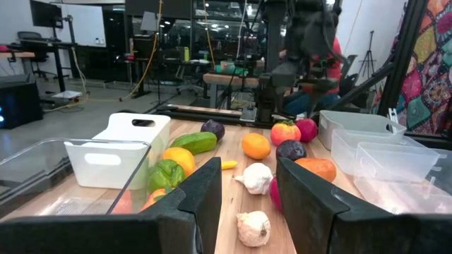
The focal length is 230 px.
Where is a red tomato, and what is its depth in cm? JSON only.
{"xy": [286, 131], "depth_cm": 58.8}
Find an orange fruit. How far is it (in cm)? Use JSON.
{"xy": [256, 145], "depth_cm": 52.5}
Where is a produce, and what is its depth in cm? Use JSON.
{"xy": [253, 222], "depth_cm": 29.7}
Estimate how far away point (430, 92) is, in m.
2.33
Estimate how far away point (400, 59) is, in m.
0.67
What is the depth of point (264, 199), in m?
0.40
